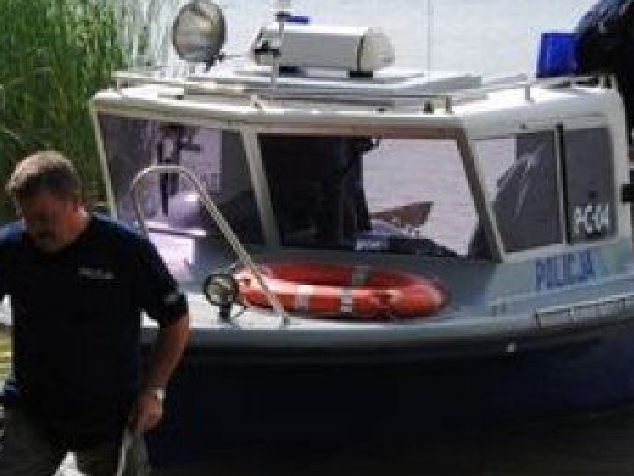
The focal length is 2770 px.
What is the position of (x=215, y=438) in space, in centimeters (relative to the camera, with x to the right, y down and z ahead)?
(-41, 81, 1123)

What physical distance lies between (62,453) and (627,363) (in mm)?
3733

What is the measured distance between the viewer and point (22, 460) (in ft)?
31.2

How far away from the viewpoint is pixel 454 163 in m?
11.6

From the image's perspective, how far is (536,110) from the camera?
39.0ft

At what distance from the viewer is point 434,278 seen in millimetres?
11718

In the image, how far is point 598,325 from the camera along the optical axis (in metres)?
11.9

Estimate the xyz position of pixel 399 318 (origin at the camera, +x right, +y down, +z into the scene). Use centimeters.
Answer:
(33, 32, 1119)

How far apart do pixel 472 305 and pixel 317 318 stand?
77 cm

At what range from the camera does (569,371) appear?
12.1 metres

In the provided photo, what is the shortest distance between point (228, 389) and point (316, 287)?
24.0 inches

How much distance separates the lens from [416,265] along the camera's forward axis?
11815mm

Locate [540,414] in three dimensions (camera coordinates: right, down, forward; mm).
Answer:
(980, 776, 12139)

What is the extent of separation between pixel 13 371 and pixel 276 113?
2.48 metres

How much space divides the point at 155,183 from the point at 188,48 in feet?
2.04

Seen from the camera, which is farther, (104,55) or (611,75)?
(104,55)

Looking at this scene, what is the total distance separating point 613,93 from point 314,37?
4.58 feet

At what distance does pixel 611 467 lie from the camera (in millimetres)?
11878

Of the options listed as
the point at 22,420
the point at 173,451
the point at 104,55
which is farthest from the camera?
the point at 104,55

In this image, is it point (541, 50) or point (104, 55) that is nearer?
point (541, 50)

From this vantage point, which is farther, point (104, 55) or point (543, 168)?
point (104, 55)

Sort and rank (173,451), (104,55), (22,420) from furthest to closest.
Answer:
(104,55) → (173,451) → (22,420)

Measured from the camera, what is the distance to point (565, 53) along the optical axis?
1303 centimetres
